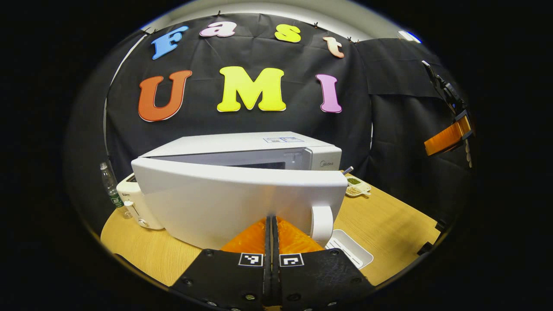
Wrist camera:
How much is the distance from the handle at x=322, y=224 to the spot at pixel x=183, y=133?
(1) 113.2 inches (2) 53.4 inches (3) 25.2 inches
3

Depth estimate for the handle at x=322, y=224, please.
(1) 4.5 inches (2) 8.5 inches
1

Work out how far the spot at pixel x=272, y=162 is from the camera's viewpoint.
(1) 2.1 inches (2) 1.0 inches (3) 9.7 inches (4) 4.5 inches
3

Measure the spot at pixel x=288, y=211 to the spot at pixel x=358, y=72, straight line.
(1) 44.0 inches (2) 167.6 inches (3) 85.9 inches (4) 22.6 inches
1

